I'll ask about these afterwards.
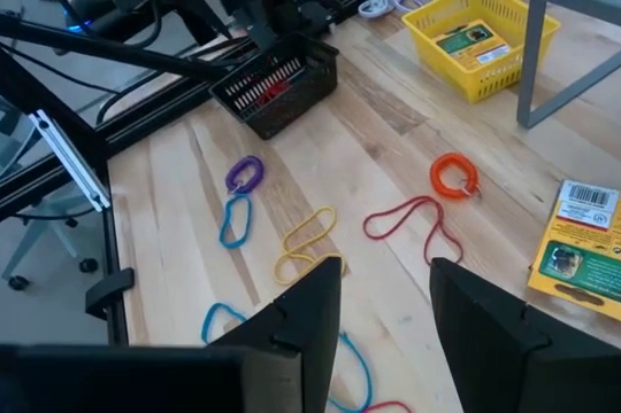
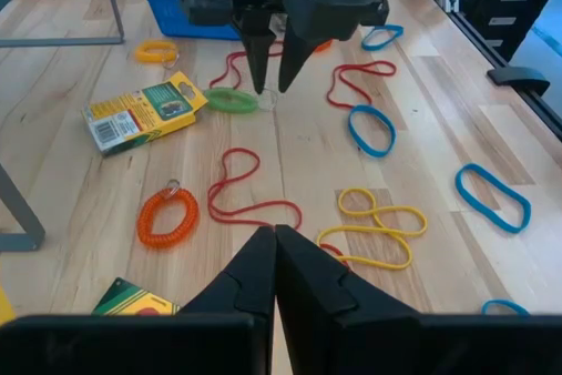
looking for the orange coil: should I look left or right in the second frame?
Left.
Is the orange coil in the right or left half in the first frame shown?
Right.
